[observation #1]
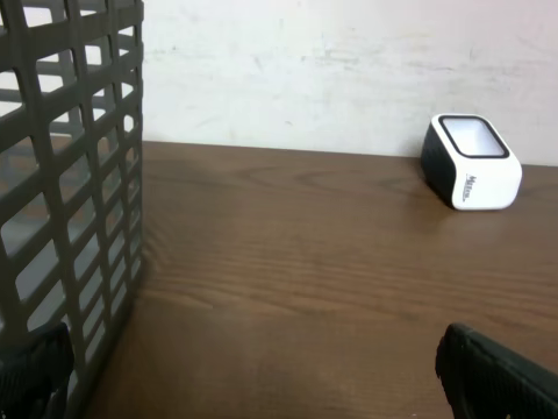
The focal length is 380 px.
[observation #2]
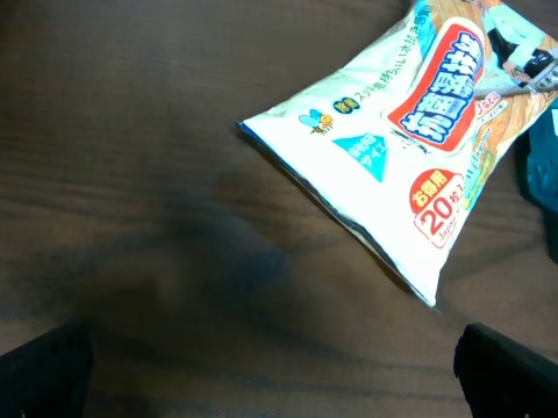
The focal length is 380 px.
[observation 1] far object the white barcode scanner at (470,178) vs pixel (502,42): Pixel (502,42)
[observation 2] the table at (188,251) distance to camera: 0.186 meters
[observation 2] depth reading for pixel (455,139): 0.208 meters
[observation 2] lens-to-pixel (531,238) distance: 0.244 meters
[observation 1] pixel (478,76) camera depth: 0.569 meters
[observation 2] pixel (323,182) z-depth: 0.187 meters
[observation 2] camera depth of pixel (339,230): 0.212 meters
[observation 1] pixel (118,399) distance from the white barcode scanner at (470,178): 0.444 meters
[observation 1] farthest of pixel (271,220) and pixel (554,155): Pixel (554,155)
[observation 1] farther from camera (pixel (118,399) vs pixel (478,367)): Pixel (118,399)
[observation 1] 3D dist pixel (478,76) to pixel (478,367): 0.594 meters
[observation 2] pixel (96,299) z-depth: 0.168 meters
